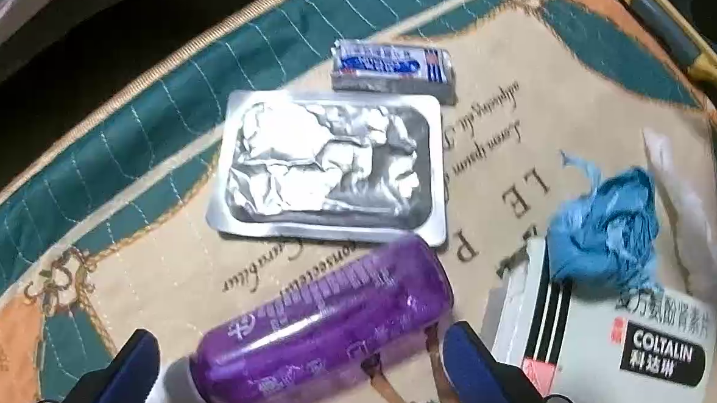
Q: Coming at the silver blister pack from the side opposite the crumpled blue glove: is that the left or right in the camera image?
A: Left
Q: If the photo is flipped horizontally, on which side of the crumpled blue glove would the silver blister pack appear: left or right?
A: Right
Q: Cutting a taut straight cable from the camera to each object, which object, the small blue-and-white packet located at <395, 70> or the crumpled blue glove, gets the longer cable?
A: The small blue-and-white packet
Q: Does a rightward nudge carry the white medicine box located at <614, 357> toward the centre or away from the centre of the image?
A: Away from the centre
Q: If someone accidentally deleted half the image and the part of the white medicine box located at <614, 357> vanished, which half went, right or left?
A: Right
